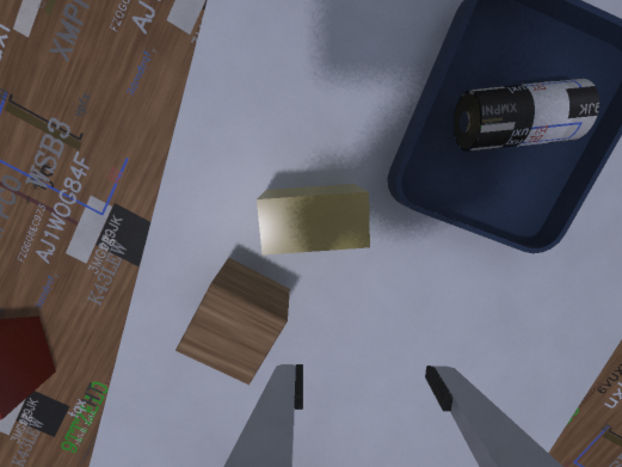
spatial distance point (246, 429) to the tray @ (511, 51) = 9.3 in
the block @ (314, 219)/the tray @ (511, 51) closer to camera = the block
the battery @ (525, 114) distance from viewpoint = 6.8 in
